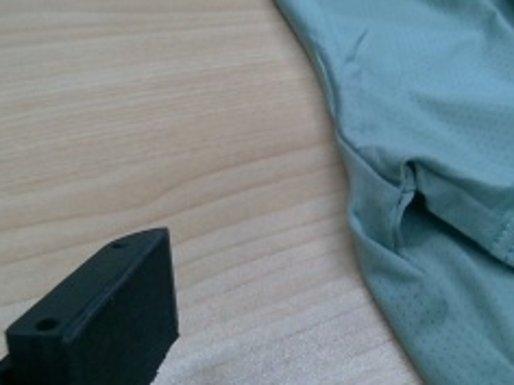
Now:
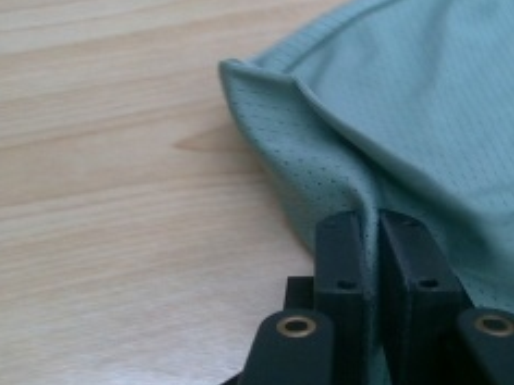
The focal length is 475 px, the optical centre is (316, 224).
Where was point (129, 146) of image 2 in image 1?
out of view
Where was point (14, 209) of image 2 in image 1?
out of view
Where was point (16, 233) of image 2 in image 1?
out of view
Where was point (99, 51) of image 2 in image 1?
out of view
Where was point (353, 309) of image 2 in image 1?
on the gripper
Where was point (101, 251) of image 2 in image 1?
out of view
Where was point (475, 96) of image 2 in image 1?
out of view
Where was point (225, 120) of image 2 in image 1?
out of view
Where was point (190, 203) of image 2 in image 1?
out of view
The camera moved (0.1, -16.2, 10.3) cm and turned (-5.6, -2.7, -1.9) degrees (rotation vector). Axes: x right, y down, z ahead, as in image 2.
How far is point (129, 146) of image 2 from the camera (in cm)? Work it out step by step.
Match in image 1: out of view, so can't triangulate
Depth by eye ~ 13.1 cm
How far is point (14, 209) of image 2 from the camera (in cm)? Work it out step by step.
Match in image 1: out of view, so can't triangulate
Depth by eye ~ 12.1 cm
